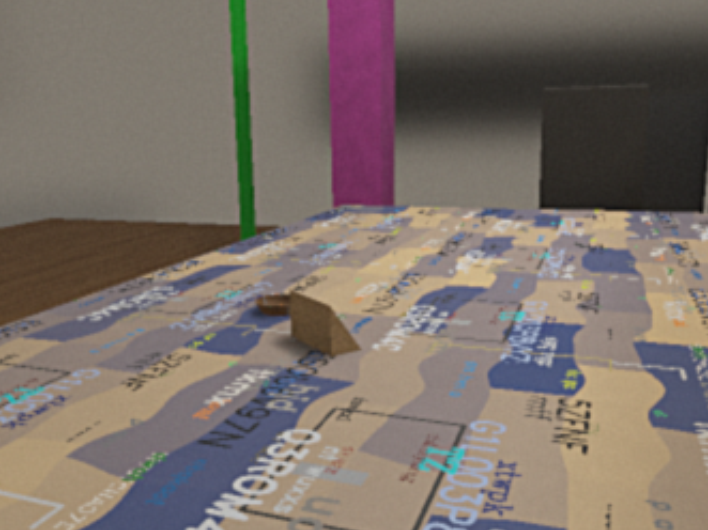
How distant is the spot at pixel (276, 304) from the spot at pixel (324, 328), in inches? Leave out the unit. 6.9
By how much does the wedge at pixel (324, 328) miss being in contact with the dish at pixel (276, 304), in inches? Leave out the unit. 2.3
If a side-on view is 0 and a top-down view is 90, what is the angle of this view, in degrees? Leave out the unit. 12
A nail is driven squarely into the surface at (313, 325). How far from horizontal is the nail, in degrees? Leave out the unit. 0
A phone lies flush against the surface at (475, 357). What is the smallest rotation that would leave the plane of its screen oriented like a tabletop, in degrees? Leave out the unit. 0
